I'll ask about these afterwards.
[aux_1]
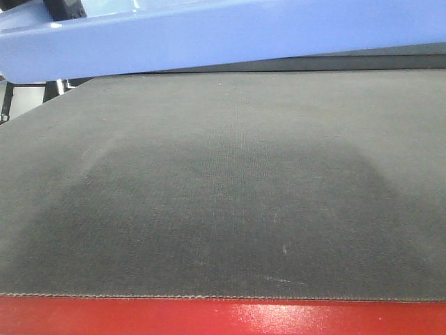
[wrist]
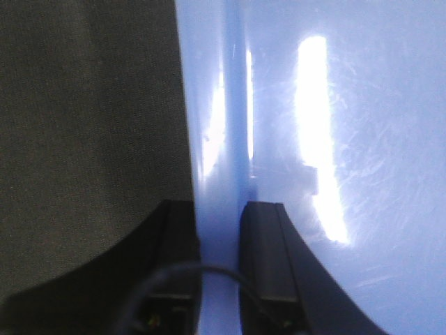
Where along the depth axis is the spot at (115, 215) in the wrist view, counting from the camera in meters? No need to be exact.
~0.26 meters.
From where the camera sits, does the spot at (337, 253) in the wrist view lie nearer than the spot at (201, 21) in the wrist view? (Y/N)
N.
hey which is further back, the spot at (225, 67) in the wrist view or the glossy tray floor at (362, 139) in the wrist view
The glossy tray floor at (362, 139) in the wrist view.
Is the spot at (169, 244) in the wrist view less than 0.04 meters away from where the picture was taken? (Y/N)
N.
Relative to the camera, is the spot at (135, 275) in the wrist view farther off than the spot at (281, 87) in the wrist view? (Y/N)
N.
